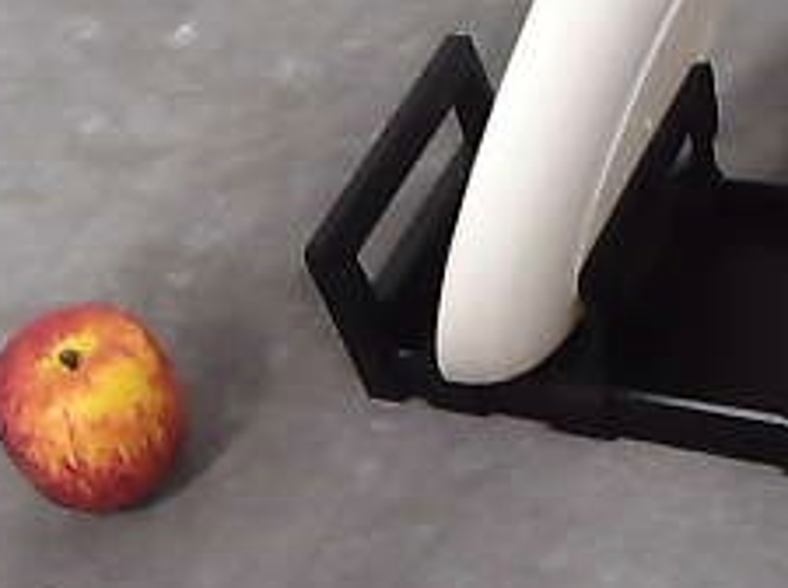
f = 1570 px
> In the real world, how wide is the apple at (85, 400)? (Unit: centimeters) Tell me briefly.
Around 7.9cm across.
> Which one is farther, camera-wise: the apple at (85, 400) or the white plate at (600, 78)? Tell me briefly.
It's the apple.
> How far is the apple at (85, 400) located from the white plate at (600, 78)? (Unit: centimeters) Tell me briefly.
About 22.4cm.
